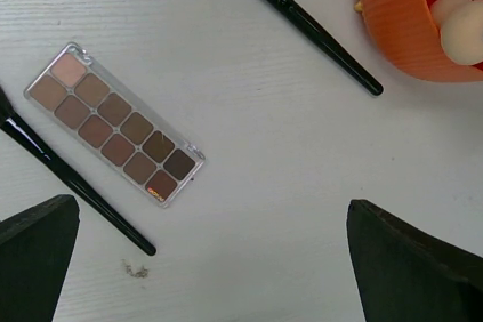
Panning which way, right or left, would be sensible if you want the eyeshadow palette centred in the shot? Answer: left
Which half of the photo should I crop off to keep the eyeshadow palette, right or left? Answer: right
